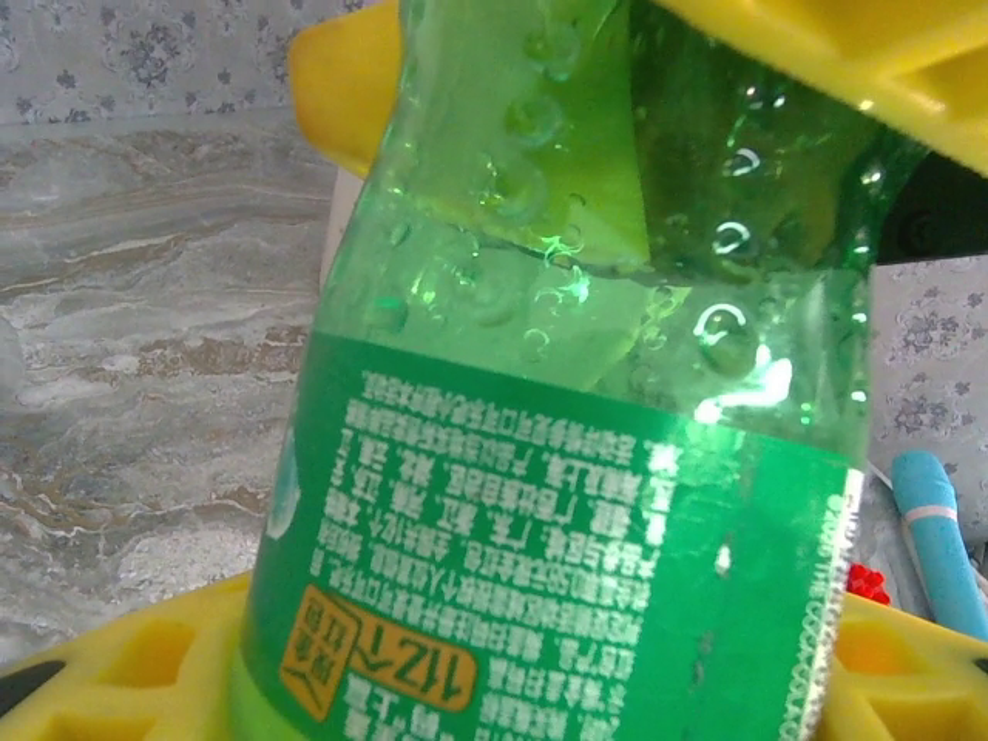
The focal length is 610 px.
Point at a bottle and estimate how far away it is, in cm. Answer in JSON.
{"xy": [561, 521], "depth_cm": 4.7}
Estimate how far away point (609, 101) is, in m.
0.06
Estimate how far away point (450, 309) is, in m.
0.05
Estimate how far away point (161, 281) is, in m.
0.37
